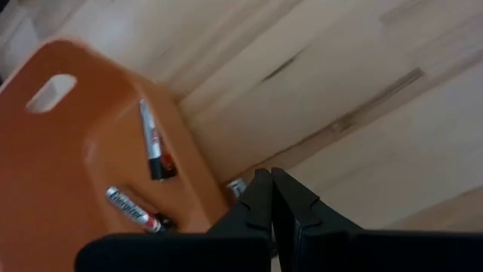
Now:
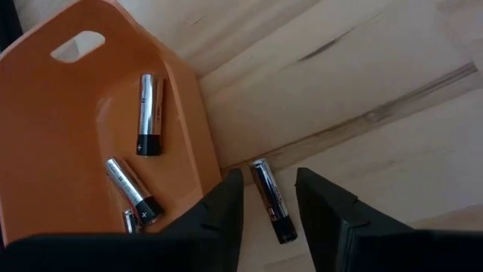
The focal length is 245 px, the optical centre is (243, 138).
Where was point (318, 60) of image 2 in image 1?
[283, 76]
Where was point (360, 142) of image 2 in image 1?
[329, 150]
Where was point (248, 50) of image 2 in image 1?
[219, 73]
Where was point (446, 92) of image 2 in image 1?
[400, 96]
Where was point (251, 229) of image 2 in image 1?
hidden
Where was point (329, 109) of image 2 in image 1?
[298, 122]
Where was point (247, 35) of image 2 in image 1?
[216, 59]
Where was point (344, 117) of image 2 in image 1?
[312, 128]
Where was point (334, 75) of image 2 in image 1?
[299, 90]
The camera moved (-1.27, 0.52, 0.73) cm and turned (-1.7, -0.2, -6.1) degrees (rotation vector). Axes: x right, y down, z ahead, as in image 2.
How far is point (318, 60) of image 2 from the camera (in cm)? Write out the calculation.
Match in image 1: (283, 76)
Lens distortion: small
Corrected for the turn = (283, 76) rotated by (1.7, 0.2, 6.1) degrees = (291, 73)
Parallax in x = 291 - 318 = -27 px
Pixels from centre = 291 - 243 = 48 px
Depth = (focal length · move right - pixels from centre · move ahead) / parallax = (245 · (-1.27) - 48 · 0.73) / (-27) = (-311.15 - 35.04) / (-27) = -346.19 / (-27) = 12.8 cm
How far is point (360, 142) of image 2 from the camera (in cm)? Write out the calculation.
Match in image 1: (329, 150)
Lens distortion: small
Corrected for the turn = (329, 150) rotated by (1.7, 0.2, 6.1) degrees = (328, 152)
Parallax in x = 328 - 360 = -32 px
Pixels from centre = 328 - 243 = 85 px
Depth = (focal length · move right - pixels from centre · move ahead) / parallax = (245 · (-1.27) - 85 · 0.73) / (-32) = (-311.15 - 62.05) / (-32) = -373.2 / (-32) = 11.7 cm
